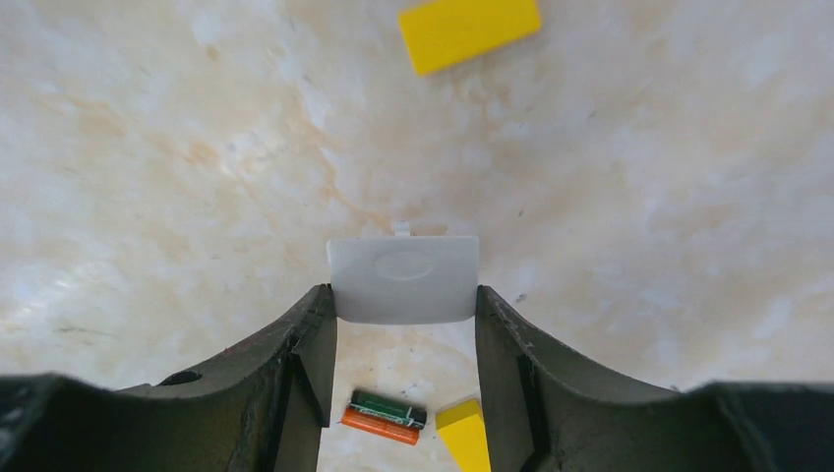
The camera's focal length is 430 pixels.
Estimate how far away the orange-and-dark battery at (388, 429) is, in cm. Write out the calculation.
Real span ~ 4.2 cm
Edges: (344, 415), (418, 439)
Span in the image = sqrt((418 - 344)**2 + (439 - 415)**2) = 78 px
Distance = focal length * real span / span in the image = 430 * 4.2 / 78 = 23.2 cm
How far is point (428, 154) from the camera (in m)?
0.197
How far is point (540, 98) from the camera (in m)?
0.190
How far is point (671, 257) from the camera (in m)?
0.212
